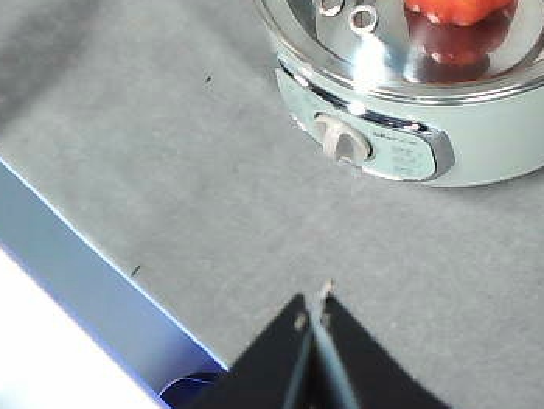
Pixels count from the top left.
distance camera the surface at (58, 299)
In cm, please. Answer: 51.9 cm
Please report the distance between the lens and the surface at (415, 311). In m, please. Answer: 0.451 m
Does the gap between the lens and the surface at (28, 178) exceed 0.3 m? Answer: yes
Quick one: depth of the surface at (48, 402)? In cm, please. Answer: 52.7 cm
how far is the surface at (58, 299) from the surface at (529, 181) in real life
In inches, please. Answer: 13.4 in
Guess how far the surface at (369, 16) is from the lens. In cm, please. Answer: 49.4 cm
